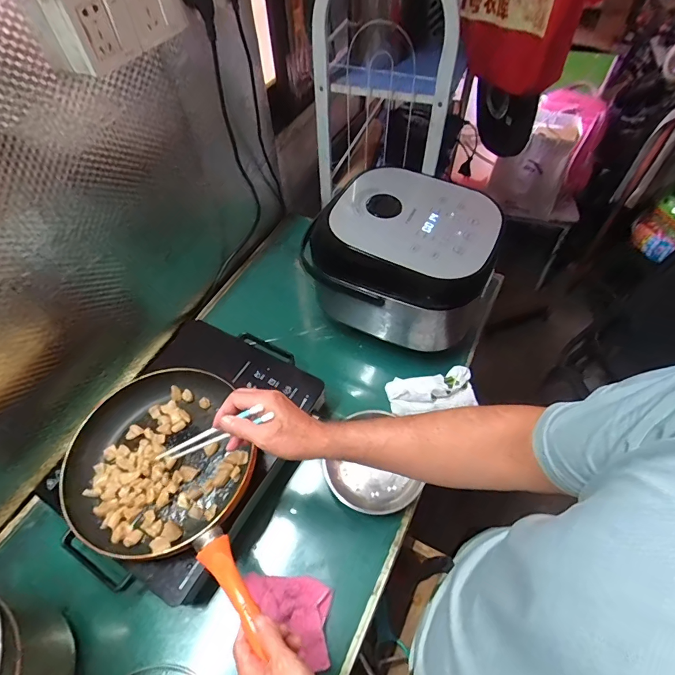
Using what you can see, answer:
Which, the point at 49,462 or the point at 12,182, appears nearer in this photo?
the point at 12,182

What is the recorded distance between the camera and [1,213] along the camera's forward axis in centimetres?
52.1

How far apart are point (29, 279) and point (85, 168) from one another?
0.595 ft

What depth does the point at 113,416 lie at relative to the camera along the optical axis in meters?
0.681

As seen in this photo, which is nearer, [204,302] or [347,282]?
[347,282]

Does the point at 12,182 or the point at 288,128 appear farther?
the point at 288,128

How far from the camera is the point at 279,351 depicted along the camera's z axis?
80.9cm

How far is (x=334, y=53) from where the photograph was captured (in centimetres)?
111.6

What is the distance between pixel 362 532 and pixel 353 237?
1.575 ft

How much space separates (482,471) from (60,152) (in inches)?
26.75

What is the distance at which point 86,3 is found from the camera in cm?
48.6

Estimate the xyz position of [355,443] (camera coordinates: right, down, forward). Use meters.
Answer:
(0.021, 0.123, 0.470)

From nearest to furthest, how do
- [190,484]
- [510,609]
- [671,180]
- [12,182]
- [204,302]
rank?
[510,609] < [12,182] < [190,484] < [204,302] < [671,180]

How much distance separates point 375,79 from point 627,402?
2.761 feet

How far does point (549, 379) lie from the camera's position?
5.622 feet

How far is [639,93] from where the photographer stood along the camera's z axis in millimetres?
1766

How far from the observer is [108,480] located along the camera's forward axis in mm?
631

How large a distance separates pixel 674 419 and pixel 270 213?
1004mm

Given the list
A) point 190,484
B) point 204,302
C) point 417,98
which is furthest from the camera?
point 204,302

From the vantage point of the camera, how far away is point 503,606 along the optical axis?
0.959 feet

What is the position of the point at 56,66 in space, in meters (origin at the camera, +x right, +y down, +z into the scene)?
(-0.360, -0.348, 0.520)

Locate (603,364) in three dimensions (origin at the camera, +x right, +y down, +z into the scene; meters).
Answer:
(1.056, 0.107, 1.610)

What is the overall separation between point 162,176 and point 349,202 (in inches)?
13.61
